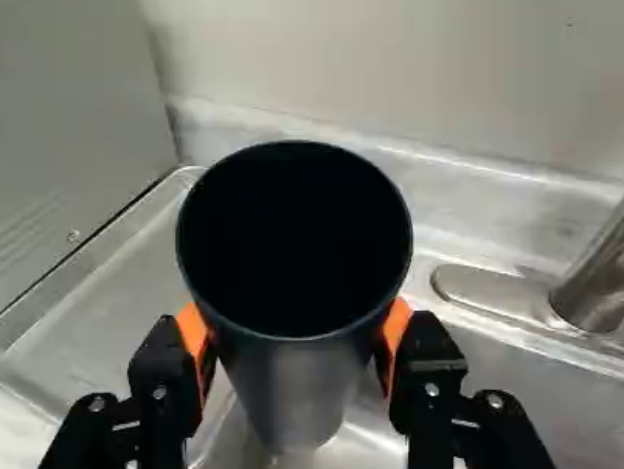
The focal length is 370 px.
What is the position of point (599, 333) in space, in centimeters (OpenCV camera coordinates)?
(25.1, 8.6, 33.2)

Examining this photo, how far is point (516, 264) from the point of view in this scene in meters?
0.41

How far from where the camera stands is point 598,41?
30.8 cm

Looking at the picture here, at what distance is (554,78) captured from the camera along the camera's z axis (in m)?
0.34

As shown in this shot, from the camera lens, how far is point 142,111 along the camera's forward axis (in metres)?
0.40

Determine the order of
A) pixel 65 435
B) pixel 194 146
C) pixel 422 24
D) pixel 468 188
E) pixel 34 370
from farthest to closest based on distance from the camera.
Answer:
pixel 194 146 > pixel 468 188 > pixel 422 24 > pixel 34 370 > pixel 65 435

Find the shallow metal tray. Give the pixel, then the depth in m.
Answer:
[76, 312], 0.340 m

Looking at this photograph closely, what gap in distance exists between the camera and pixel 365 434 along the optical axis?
44.6cm

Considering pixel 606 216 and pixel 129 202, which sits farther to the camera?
pixel 129 202

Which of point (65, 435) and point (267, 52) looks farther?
point (267, 52)

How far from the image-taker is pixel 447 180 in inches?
15.99

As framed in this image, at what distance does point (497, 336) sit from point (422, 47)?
27.9 centimetres

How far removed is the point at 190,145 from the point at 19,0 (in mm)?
254

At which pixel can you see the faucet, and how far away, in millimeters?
[612,257], 292 millimeters

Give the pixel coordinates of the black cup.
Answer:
(292, 387)

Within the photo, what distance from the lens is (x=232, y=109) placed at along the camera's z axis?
0.47 m

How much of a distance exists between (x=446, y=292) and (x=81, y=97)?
393 mm

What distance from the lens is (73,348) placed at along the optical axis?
315mm

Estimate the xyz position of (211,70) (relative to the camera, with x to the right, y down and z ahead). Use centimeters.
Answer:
(-12.5, -20.5, 45.1)

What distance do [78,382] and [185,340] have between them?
226 millimetres
